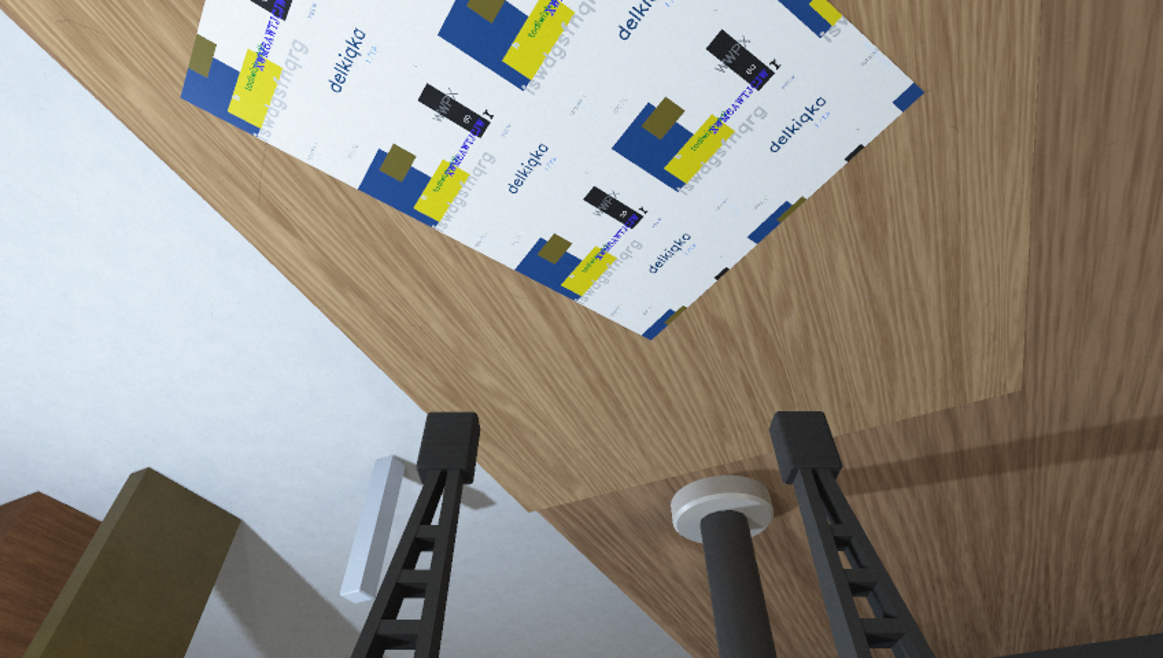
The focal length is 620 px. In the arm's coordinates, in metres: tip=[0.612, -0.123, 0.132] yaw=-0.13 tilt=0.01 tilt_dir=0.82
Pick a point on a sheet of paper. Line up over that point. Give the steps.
Sheet of paper: at (562, 124)
Going straight down, the gripper lands at: (598, 51)
Gap right in the image ≈ -0.018 m
Gap up in the image ≈ -0.036 m
Image right, in the arm's axes = (cos(yaw), sin(yaw)) = (cos(-0.13), sin(-0.13)) = (0.992, -0.130)
Image up, in the arm's axes = (-sin(yaw), cos(yaw)) = (0.130, 0.992)
Move = gap right × image right + gap up × image up = -0.018 × (0.992, -0.130) + (-0.036) × (0.130, 0.992) = (-0.023, -0.033) m
Target = tip + move = (0.612, -0.123) + (-0.023, -0.033) = (0.589, -0.156) m
Length of the move = √((-0.023)² + (-0.033)²) = 0.040 m
Already lined up (within 0.02 m)? 0.040 ≥ 0.02, so no
